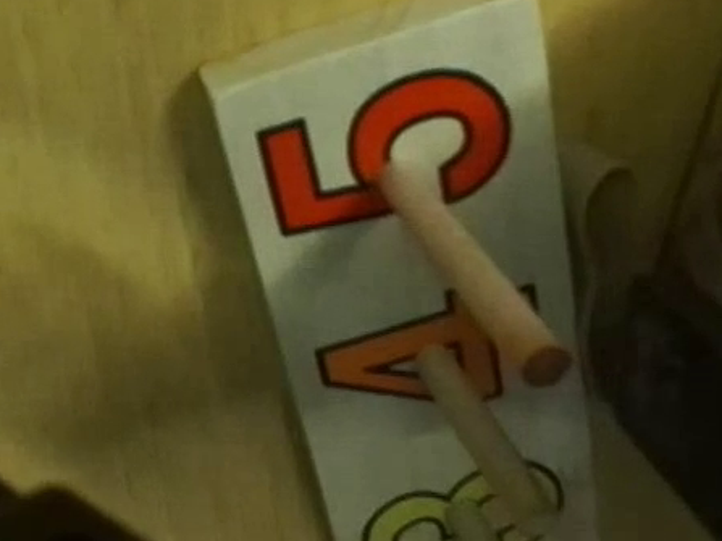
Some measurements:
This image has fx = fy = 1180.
Measured from the camera, the number board at (370, 276) is 215 millimetres away.
The scene depth at the point at (94, 63) is 187 millimetres.
The camera sees the point at (238, 199) at a depth of 199 millimetres.
The point at (96, 488) sits 237 millimetres from the camera.
